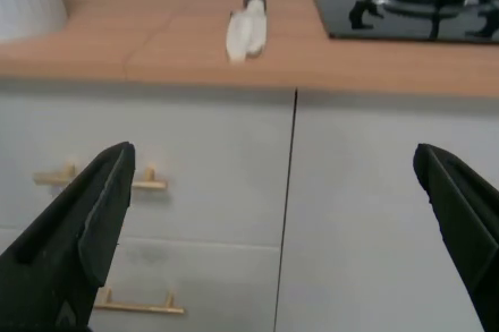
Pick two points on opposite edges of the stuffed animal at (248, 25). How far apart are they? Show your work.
Actual size ≈ 4.0 cm
Edge pixels: (228, 25), (267, 25)
Size in pixels = 267 - 228 = 39 px
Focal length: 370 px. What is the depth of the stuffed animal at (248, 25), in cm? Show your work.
Depth = focal length * actual size / size in pixels = 370 * 4.0 / 39 = 37.9 cm
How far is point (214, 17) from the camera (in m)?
0.444
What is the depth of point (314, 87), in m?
0.311
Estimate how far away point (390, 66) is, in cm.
32.1
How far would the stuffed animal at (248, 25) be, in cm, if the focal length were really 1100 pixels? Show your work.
Depth = focal length * actual size / size in pixels = 1100 * 4.0 / 39 = 112.8 cm
